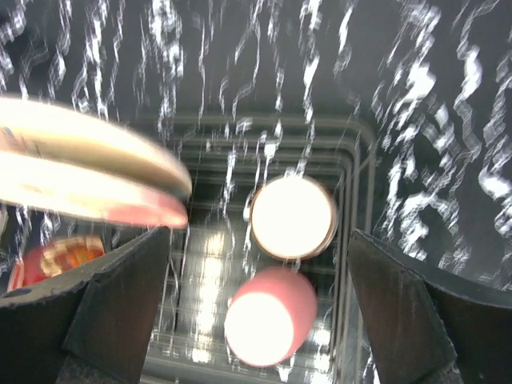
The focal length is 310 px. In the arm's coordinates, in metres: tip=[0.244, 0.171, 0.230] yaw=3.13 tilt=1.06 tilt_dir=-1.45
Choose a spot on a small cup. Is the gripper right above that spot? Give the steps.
Small cup: at (294, 211)
Where the gripper would land: (288, 242)
Offset right in the image ≈ 0.005 m
Offset up in the image ≈ 0.025 m
Image right, in the arm's axes = (cos(yaw), sin(yaw)) = (cos(3.13), sin(3.13)) = (-1.000, 0.012)
Image up, in the arm's axes = (-sin(yaw), cos(yaw)) = (-0.012, -1.000)
Move = offset right × image right + offset up × image up = 0.005 × (-1.000, 0.012) + 0.025 × (-0.012, -1.000) = (-0.005, -0.025) m
New position = tip + move = (0.244, 0.171) + (-0.005, -0.025) = (0.239, 0.146) m
Length of the move = √((-0.005)² + (-0.025)²) = 0.025 m
Lined up (within 0.02 m)? 0.025 ≥ 0.02, so no
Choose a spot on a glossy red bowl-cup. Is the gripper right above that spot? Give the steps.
Glossy red bowl-cup: at (270, 315)
Where the gripper would land: (288, 242)
Offset right in the image ≈ -0.011 m
Offset up in the image ≈ -0.052 m
Image right, in the arm's axes = (cos(yaw), sin(yaw)) = (cos(3.13), sin(3.13)) = (-1.000, 0.012)
Image up, in the arm's axes = (-sin(yaw), cos(yaw)) = (-0.012, -1.000)
Move = offset right × image right + offset up × image up = -0.011 × (-1.000, 0.012) + (-0.052) × (-0.012, -1.000) = (0.012, 0.052) m
New position = tip + move = (0.244, 0.171) + (0.012, 0.052) = (0.256, 0.223) m
Length of the move = √(0.012² + 0.052²) = 0.053 m
Lined up (within 0.02 m)? 0.053 ≥ 0.02, so no
